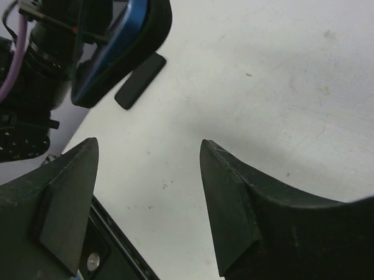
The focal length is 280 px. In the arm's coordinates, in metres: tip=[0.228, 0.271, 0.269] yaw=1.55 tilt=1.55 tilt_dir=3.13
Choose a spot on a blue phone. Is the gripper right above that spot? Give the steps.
Blue phone: pixel (123, 28)
Where the gripper would land: (302, 242)
Offset right in the image ~ 0.034 m, after correcting for the viewing angle (in raw pixels, the point is left of the landing spot)
Offset up in the image ~ 0.014 m
Image right, in the arm's axes = (cos(yaw), sin(yaw)) = (cos(1.55), sin(1.55)) = (0.021, 1.000)
Image up, in the arm's axes = (-sin(yaw), cos(yaw)) = (-1.000, 0.021)
Move = offset right * image right + offset up * image up = 0.034 * (0.021, 1.000) + 0.014 * (-1.000, 0.021) = (-0.013, 0.034) m
New position = tip + move = (0.228, 0.271) + (-0.013, 0.034) = (0.215, 0.305) m
Distance to move = sqrt((-0.013)**2 + 0.034**2) = 0.036 m
Lined up (within 0.02 m)? 0.036 >= 0.02, so no
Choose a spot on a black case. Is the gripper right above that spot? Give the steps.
Black case: pixel (160, 3)
Where the gripper would land: (302, 242)
Offset right in the image ~ 0.047 m, after correcting for the viewing angle (in raw pixels, the point is left of the landing spot)
Offset up in the image ~ 0.025 m
Image right, in the arm's axes = (cos(yaw), sin(yaw)) = (cos(1.55), sin(1.55)) = (0.021, 1.000)
Image up, in the arm's axes = (-sin(yaw), cos(yaw)) = (-1.000, 0.021)
Move = offset right * image right + offset up * image up = 0.047 * (0.021, 1.000) + 0.025 * (-1.000, 0.021) = (-0.024, 0.048) m
New position = tip + move = (0.228, 0.271) + (-0.024, 0.048) = (0.204, 0.319) m
Distance to move = sqrt((-0.024)**2 + 0.048**2) = 0.054 m
Lined up (within 0.02 m)? 0.054 >= 0.02, so no
